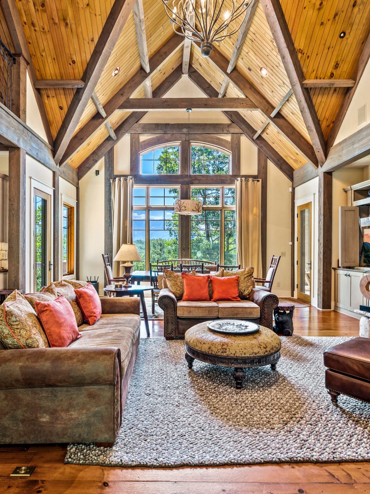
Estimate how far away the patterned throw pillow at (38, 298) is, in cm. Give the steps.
Endpoints: (26, 299), (53, 289)
Actual span ≈ 22.9 cm
Apparent span = √((53 − 26)² + (299 − 289)²) = 29 px
Focal length ≈ 330 px
Depth = focal length × actual span / apparent span = 330 × 22.9 / 29 = 260.6 cm
